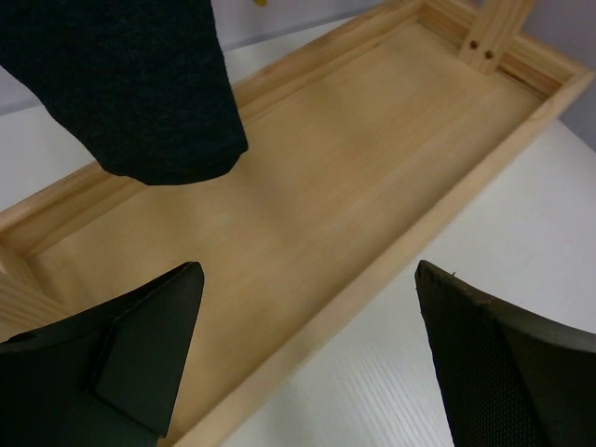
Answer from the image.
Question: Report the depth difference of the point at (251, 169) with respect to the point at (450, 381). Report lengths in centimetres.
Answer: 25.5

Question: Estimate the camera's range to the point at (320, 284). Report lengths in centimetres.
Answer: 31.3

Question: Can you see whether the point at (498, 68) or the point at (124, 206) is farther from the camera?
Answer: point at (498, 68)

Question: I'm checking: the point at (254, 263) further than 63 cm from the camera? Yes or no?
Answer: No

